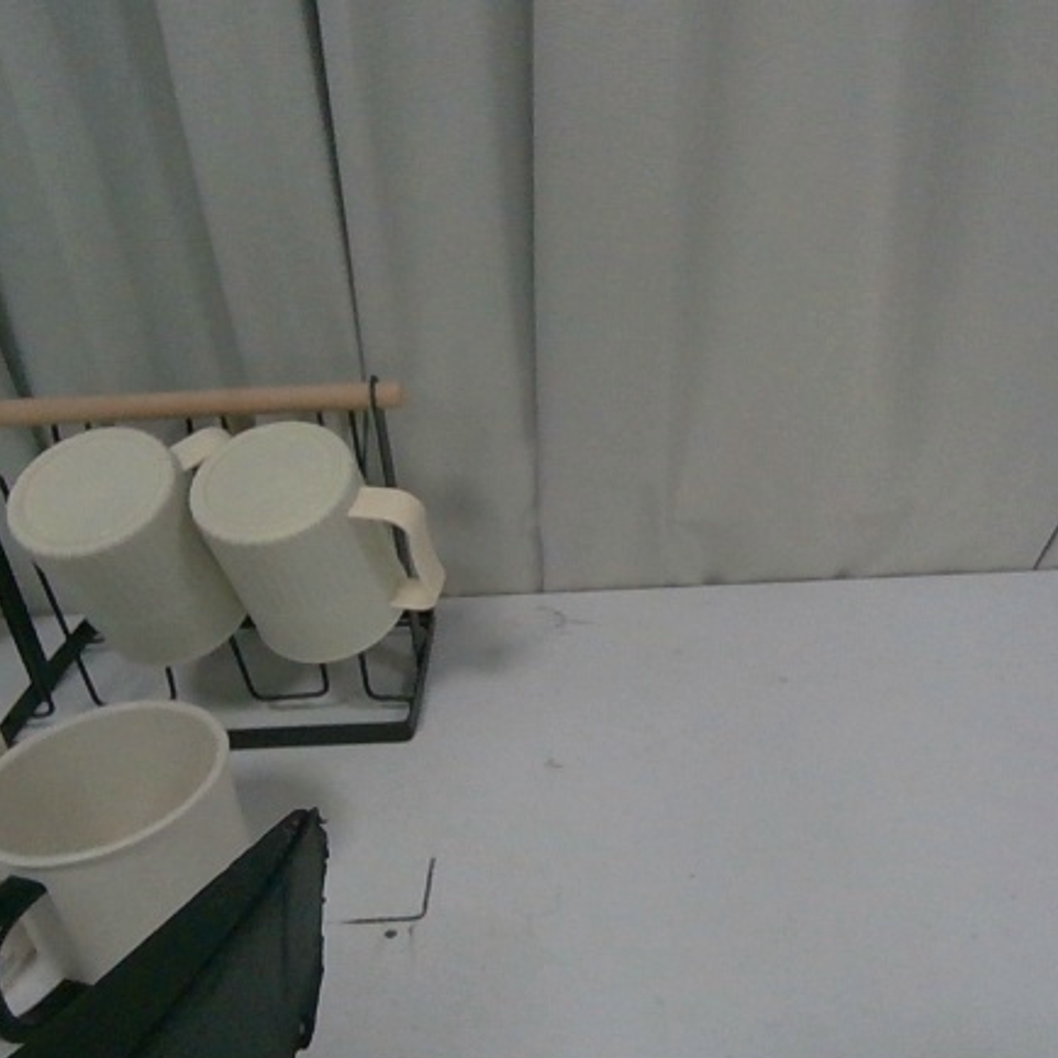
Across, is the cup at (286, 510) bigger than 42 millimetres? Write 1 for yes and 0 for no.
1
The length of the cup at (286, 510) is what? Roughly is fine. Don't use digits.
One hundred seventeen millimetres.
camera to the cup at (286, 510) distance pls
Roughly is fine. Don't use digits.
Four hundred twenty-five millimetres.
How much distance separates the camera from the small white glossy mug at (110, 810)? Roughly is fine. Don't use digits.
Four hundred twenty millimetres.
